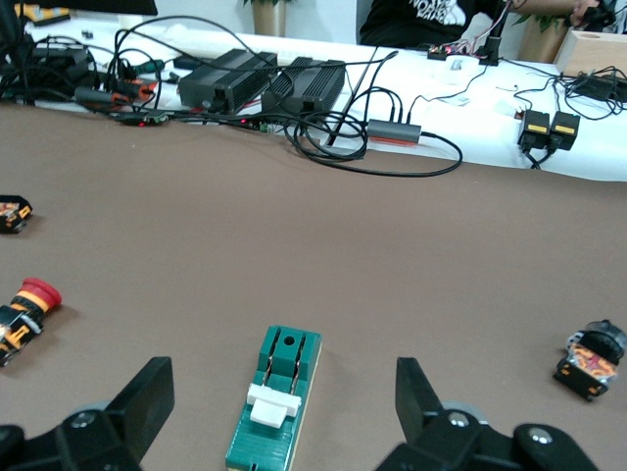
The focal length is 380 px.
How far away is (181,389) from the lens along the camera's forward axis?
321 millimetres

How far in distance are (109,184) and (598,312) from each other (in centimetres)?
63.8

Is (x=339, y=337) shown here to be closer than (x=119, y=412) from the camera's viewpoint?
No

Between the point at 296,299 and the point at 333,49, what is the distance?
967mm

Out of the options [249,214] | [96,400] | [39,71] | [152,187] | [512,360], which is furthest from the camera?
[39,71]

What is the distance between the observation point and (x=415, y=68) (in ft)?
3.345

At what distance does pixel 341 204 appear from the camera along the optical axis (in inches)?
20.88

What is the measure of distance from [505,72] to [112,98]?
978 millimetres

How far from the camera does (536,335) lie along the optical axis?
0.371 metres

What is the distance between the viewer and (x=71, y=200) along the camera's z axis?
520 mm

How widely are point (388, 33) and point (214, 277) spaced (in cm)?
143.1

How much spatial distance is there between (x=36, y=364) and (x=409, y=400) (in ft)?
1.153

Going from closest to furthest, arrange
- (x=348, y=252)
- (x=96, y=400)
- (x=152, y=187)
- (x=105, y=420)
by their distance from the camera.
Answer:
(x=105, y=420) → (x=96, y=400) → (x=348, y=252) → (x=152, y=187)

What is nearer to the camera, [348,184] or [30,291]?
[30,291]

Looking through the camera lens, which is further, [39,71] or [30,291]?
[39,71]

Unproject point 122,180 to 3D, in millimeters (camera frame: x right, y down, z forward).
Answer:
(-288, -89, 562)

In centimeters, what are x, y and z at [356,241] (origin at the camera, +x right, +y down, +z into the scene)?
(4.9, 0.2, 47.1)

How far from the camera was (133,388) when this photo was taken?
12.4cm

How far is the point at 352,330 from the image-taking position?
1.220ft

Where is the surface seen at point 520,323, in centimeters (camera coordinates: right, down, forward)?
(20.7, 8.4, 38.2)

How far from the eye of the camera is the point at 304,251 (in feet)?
1.492

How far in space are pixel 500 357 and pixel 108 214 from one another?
1.615 ft

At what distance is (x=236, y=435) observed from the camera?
0.265 metres
